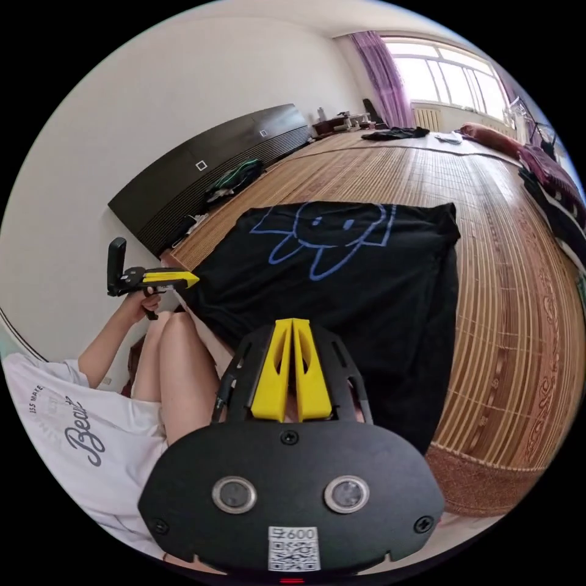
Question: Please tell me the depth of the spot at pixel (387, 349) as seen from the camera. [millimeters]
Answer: The spot at pixel (387, 349) sits 227 mm from the camera.

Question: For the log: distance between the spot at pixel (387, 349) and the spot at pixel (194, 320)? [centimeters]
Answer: Taking depth into account, the spot at pixel (387, 349) and the spot at pixel (194, 320) are 54.5 cm apart.

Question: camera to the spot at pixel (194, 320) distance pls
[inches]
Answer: Measured from the camera, the spot at pixel (194, 320) is 20.1 in away.

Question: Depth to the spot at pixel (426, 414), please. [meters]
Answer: Measured from the camera, the spot at pixel (426, 414) is 0.155 m away.

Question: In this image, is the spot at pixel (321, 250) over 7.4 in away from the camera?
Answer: yes

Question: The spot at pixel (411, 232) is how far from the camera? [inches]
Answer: The distance between the lens and the spot at pixel (411, 232) is 12.9 in.

